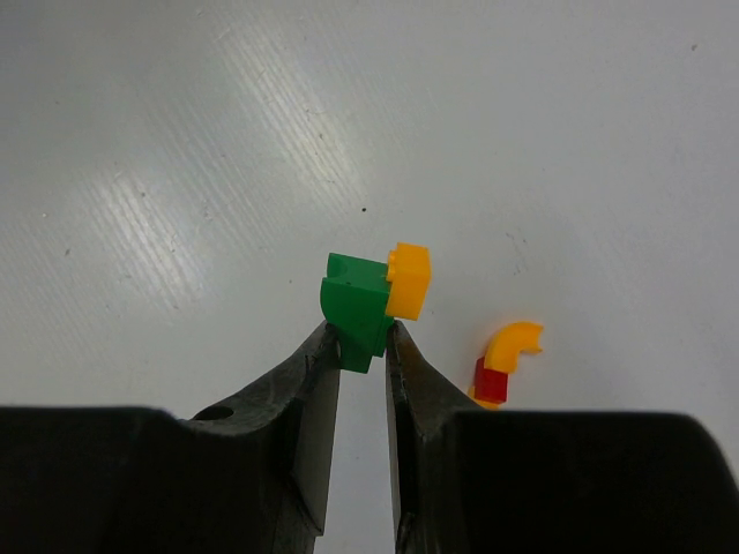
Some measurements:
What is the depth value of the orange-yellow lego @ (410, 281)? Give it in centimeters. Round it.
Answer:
13
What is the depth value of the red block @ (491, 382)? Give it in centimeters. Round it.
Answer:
26
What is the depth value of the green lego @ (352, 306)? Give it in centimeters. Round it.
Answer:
14
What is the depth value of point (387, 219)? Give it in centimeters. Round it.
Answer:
26
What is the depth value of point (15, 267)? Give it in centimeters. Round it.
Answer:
24
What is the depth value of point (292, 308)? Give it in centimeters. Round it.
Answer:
26
